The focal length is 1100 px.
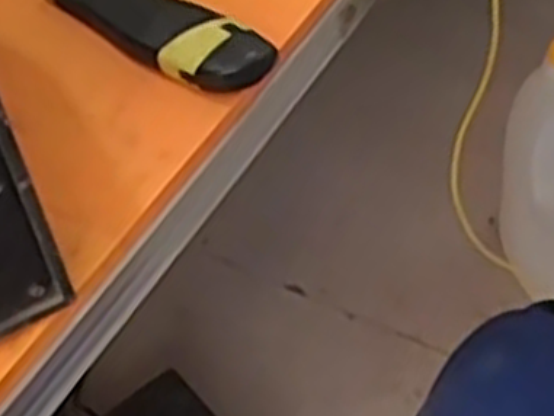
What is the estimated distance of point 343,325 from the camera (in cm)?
105.1

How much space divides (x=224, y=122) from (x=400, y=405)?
1.747ft

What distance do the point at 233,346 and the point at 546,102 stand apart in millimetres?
387

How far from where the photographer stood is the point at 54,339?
0.43 m

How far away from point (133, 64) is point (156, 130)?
0.161 feet

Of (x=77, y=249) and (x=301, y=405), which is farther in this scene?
(x=301, y=405)

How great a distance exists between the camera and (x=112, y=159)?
1.593 ft

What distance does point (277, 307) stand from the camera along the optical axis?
42.79 inches

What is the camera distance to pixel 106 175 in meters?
0.48

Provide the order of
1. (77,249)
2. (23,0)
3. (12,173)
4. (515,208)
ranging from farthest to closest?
(515,208) → (23,0) → (77,249) → (12,173)

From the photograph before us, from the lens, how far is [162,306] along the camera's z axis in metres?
1.10

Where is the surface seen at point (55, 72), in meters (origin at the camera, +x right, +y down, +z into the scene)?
(-0.108, -0.066, 0.533)

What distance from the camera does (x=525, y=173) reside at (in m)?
0.96

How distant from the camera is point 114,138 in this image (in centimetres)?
49.4

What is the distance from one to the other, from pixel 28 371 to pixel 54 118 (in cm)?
13.4

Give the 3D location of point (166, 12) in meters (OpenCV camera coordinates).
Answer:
(-0.054, -0.095, 0.529)

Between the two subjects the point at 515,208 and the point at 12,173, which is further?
the point at 515,208

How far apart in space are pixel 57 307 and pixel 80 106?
125 mm

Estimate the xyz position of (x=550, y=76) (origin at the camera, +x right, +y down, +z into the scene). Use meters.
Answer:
(0.233, -0.112, 0.932)

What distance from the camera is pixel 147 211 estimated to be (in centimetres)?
46.3

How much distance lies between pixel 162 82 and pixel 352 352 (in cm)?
57.2

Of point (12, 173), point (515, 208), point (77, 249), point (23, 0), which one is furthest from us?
point (515, 208)
